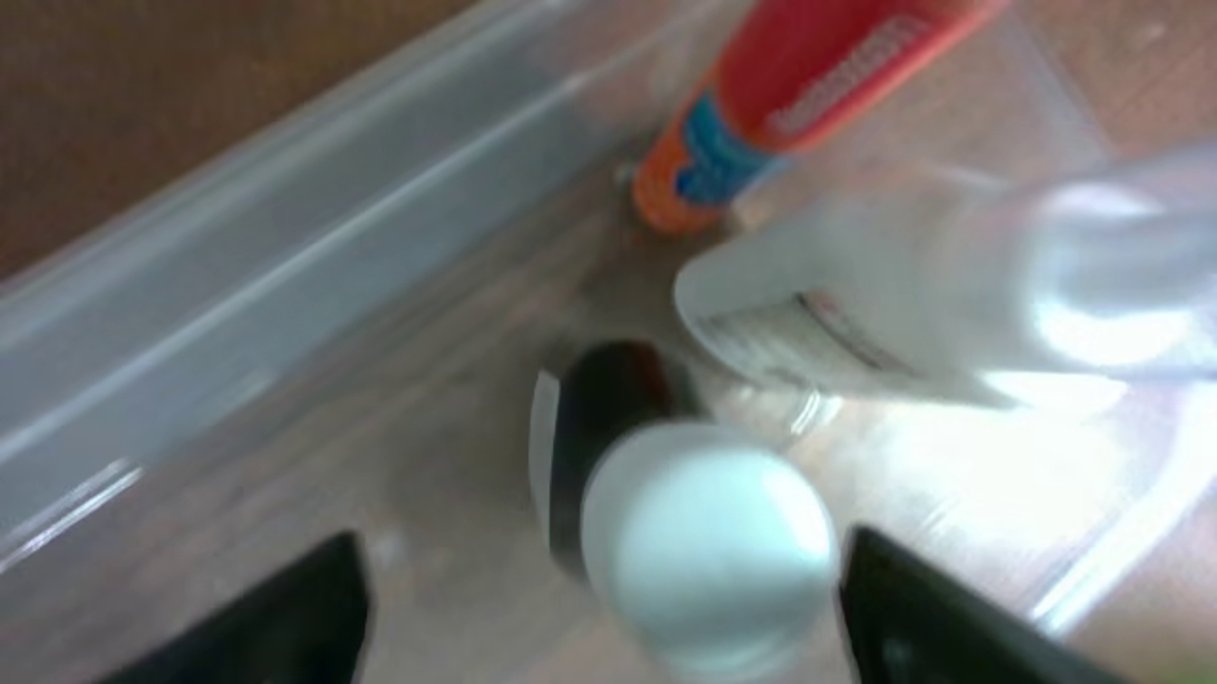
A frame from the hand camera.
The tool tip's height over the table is 0.098 m.
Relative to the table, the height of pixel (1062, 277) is 0.130 m.
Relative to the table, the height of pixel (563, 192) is 0.000 m.
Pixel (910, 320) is 0.106 m above the table.
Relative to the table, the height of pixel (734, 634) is 0.118 m.
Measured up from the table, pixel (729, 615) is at 0.118 m.
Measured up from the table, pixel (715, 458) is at 0.118 m.
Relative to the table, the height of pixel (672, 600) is 0.118 m.
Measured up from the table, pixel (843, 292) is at 0.094 m.
